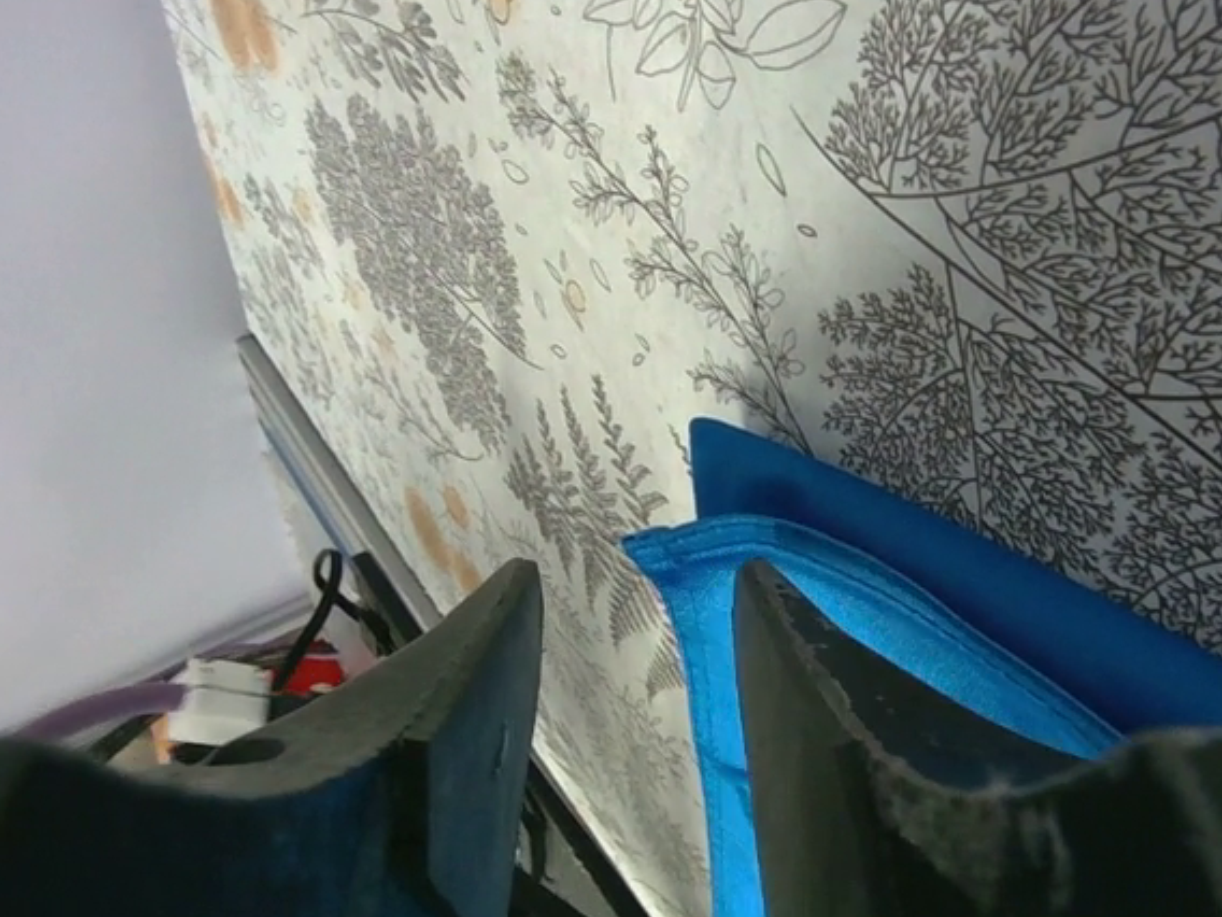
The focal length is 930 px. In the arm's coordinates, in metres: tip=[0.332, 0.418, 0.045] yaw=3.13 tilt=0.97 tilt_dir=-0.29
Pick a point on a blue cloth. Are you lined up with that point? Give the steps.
Blue cloth: at (691, 556)
Spot straight below the gripper: (776, 505)
Gap right in the picture ≈ -0.008 m
Gap up in the picture ≈ -0.011 m
Picture right, in the arm's axes = (cos(yaw), sin(yaw)) = (cos(3.13), sin(3.13)) = (-1.000, 0.012)
Picture up, in the arm's axes = (-sin(yaw), cos(yaw)) = (-0.012, -1.000)
Move = gap right · picture right + gap up · picture up = -0.008 · (-1.000, 0.012) + (-0.011) · (-0.012, -1.000) = (0.008, 0.011) m
Target = tip + move = (0.332, 0.418) + (0.008, 0.011) = (0.340, 0.429) m
Length of the move = √(0.008² + 0.011²) = 0.014 m
Lined up (within 0.02 m)? 0.014 < 0.02, so yes
